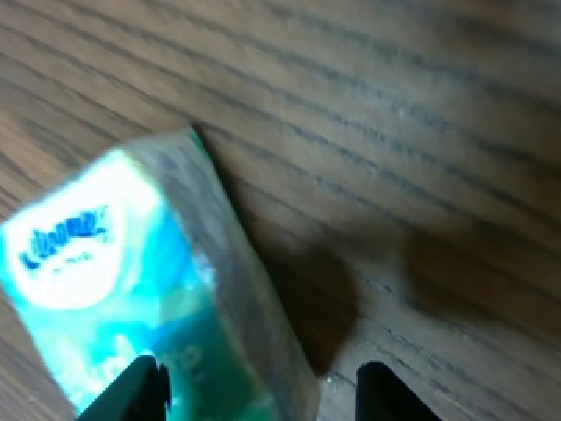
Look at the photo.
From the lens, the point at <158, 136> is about 12.1 centimetres away.
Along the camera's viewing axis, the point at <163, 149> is 10.7 centimetres out.
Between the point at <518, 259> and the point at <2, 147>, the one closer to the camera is the point at <518, 259>.
